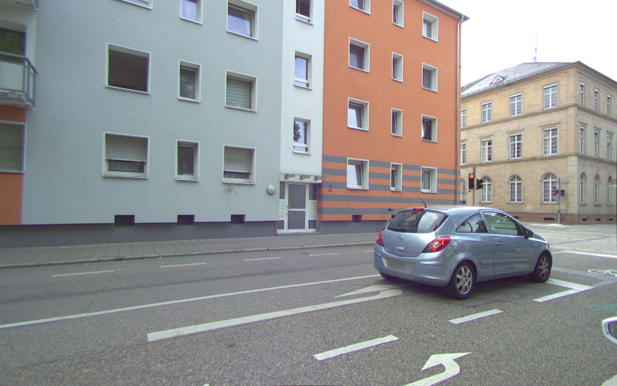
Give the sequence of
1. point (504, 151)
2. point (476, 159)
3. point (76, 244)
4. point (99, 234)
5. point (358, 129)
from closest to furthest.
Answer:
point (76, 244) → point (99, 234) → point (358, 129) → point (504, 151) → point (476, 159)

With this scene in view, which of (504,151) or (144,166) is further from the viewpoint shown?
(504,151)

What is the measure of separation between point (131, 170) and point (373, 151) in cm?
1048

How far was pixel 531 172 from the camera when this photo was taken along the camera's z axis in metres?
30.5

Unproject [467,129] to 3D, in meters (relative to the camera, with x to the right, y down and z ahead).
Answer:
(17.97, -7.22, 36.38)

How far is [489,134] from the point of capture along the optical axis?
34.1 m

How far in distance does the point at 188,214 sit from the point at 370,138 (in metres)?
9.07

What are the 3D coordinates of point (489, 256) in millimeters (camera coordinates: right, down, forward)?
(3003, 992, 5322)

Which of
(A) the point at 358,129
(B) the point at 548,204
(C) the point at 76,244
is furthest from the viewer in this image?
(B) the point at 548,204

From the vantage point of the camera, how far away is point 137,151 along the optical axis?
10672mm

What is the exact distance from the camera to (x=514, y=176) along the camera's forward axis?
32.3m

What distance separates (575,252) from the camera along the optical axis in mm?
9705

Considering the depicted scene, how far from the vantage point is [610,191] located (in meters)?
32.4

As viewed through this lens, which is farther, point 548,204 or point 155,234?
point 548,204

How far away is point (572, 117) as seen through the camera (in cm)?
2795

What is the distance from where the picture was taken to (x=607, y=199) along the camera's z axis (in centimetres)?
3216

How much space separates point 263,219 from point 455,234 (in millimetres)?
8908

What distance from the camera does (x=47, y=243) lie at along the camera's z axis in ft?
30.6

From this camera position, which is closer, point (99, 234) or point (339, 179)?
point (99, 234)

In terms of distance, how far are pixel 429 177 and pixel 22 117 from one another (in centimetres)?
1757

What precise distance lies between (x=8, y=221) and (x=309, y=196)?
33.1 ft

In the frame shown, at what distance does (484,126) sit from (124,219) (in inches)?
1406

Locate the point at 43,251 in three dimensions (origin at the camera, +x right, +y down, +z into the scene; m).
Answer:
(-6.96, 1.41, 8.24)
